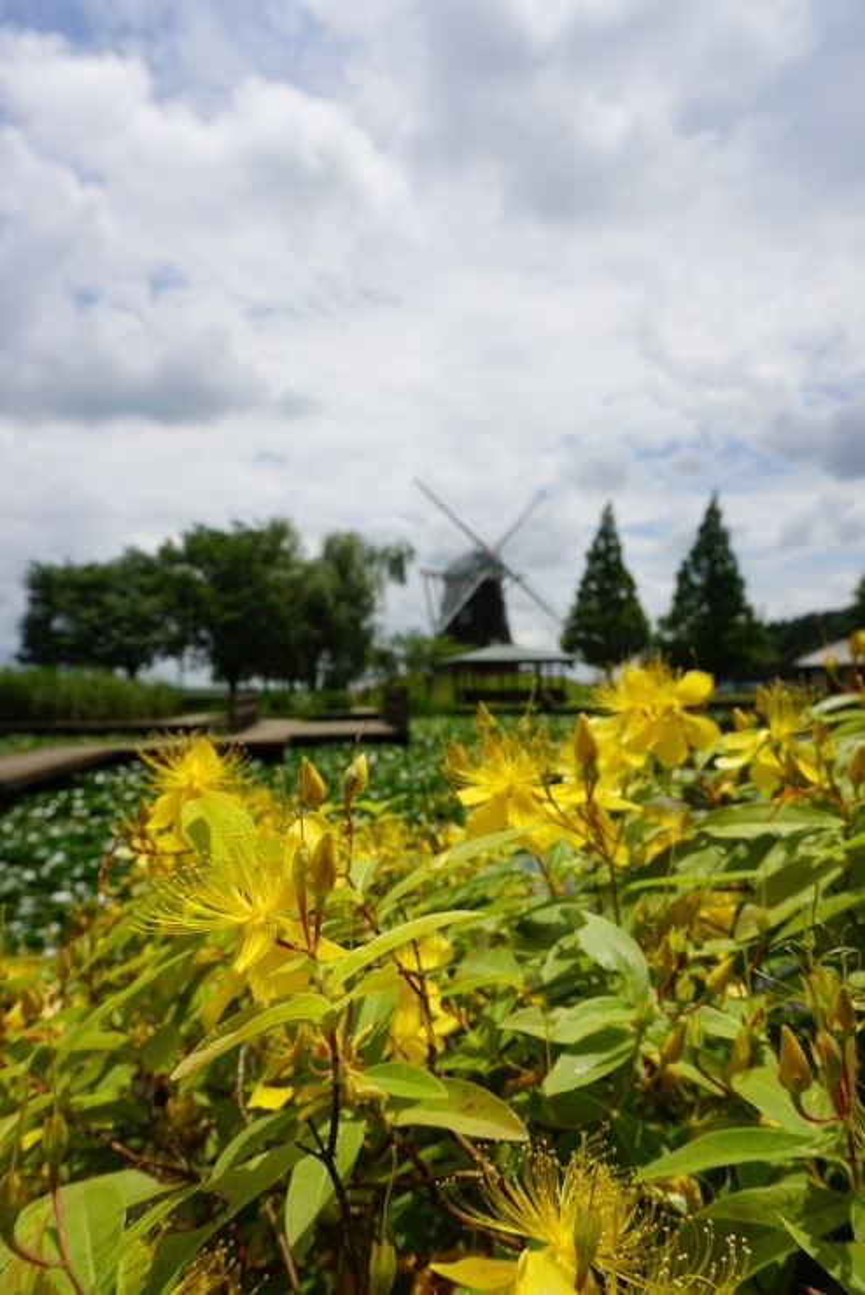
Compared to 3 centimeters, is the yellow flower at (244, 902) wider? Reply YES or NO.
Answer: YES.
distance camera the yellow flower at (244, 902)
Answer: 25.9 centimeters.
